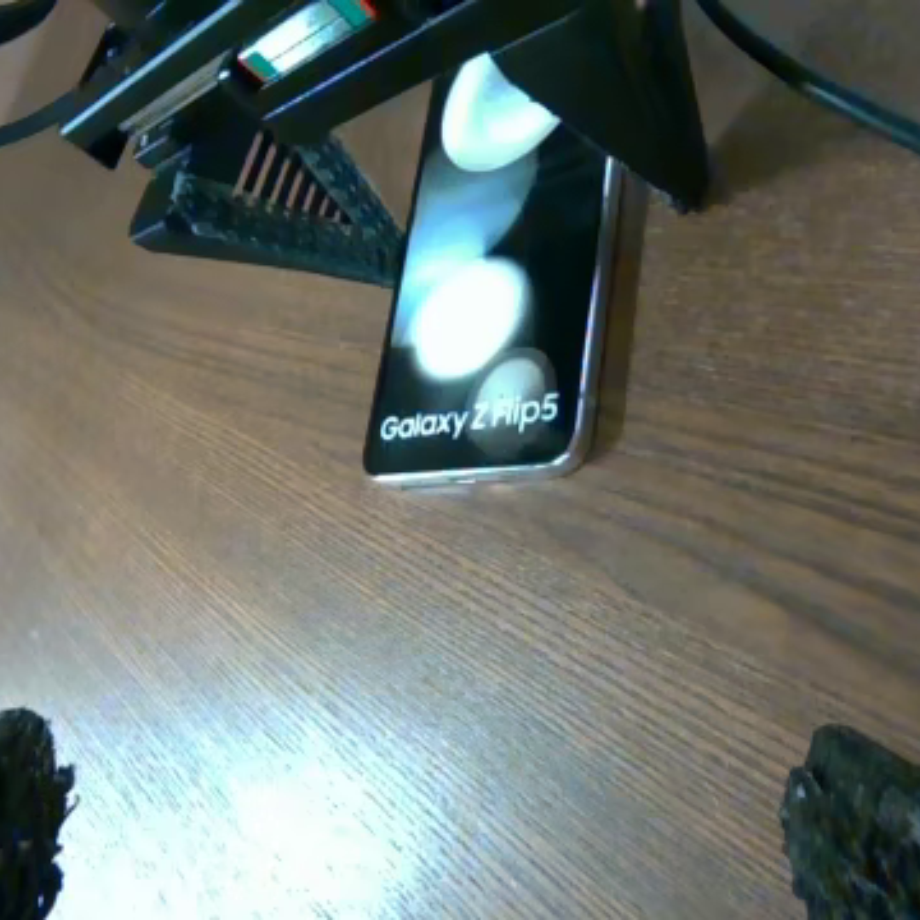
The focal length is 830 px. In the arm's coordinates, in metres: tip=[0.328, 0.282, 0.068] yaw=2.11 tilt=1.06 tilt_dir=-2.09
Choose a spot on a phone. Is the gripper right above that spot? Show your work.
Phone: at (489, 366)
Going straight down, the gripper lands at: (725, 791)
Error right in the picture ≈ -0.045 m
Error up in the picture ≈ 0.103 m
Picture right, in the arm's axes = (cos(yaw), sin(yaw)) = (cos(2.11), sin(2.11)) = (-0.513, 0.858)
Picture up, in the arm's axes = (-sin(yaw), cos(yaw)) = (-0.858, -0.513)
Move = error right × picture right + error up × picture up = -0.045 × (-0.513, 0.858) + 0.103 × (-0.858, -0.513) = (-0.065, -0.091) m
Goal = tip + move = (0.328, 0.282) + (-0.065, -0.091) = (0.263, 0.191) m
Length of the move = √((-0.065)² + (-0.091)²) = 0.112 m
Lined up (within 0.02 m)? 0.112 ≥ 0.02, so no
